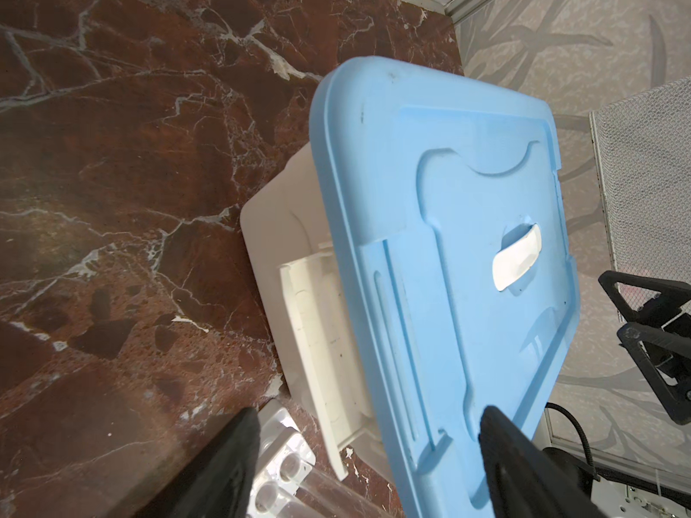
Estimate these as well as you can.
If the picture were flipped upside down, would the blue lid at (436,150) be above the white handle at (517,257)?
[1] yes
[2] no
2
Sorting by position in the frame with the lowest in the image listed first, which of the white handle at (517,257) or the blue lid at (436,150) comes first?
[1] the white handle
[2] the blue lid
1
